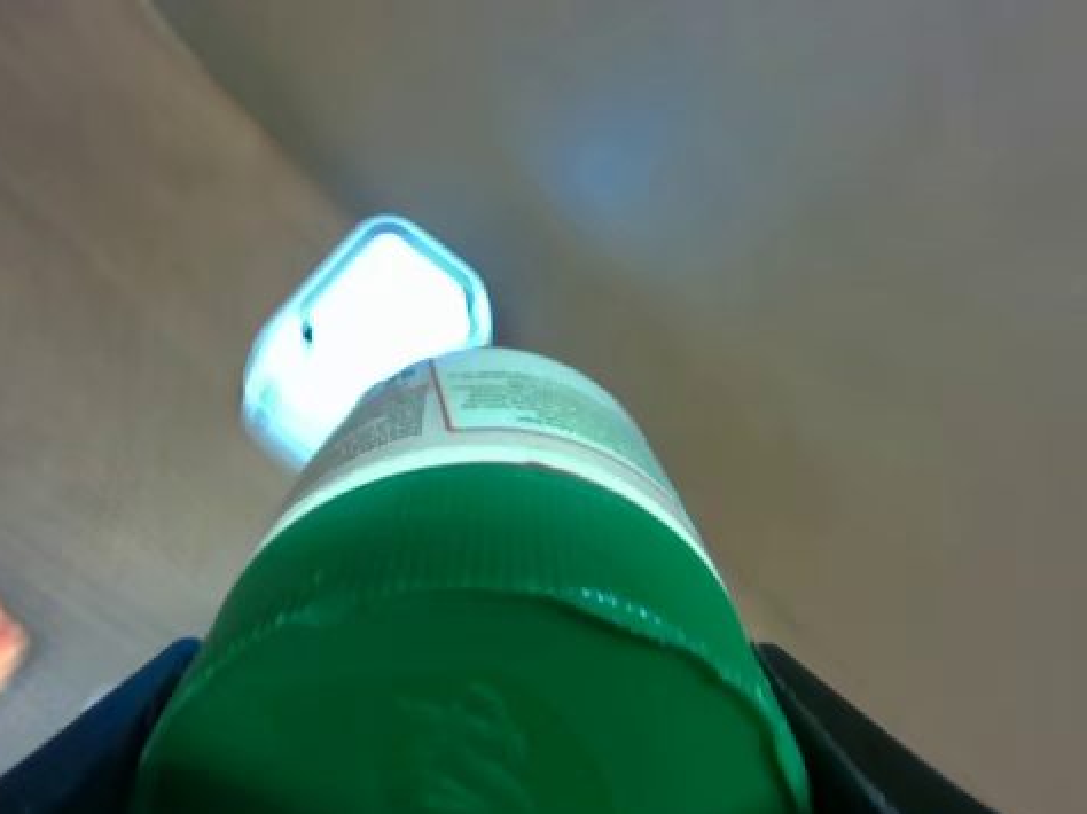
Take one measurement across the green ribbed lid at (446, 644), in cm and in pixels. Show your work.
True size ≈ 5.3 cm
Endpoints: (205, 643), (747, 646)
Size in the image = √((747 − 205)² + (646 − 643)²) = 542 px
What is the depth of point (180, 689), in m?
0.070
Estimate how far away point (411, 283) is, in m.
0.417
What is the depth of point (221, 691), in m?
0.066
